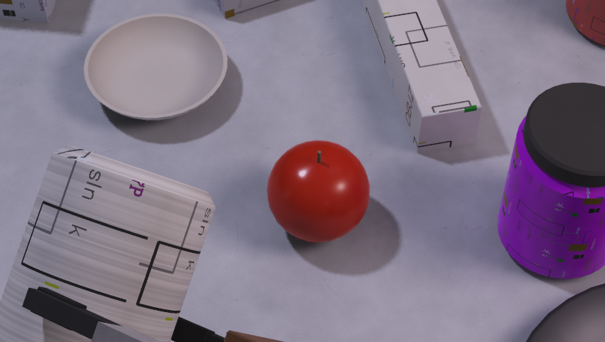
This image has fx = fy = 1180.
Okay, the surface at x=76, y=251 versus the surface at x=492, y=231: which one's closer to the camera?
the surface at x=76, y=251
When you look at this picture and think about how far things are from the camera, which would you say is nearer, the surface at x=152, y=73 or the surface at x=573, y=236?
the surface at x=573, y=236
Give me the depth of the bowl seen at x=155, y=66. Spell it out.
eight hundred ninety-six millimetres
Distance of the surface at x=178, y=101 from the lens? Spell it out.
eight hundred seventy-five millimetres
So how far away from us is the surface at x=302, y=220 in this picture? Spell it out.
seven hundred sixty-two millimetres
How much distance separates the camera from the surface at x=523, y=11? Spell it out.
nine hundred forty millimetres
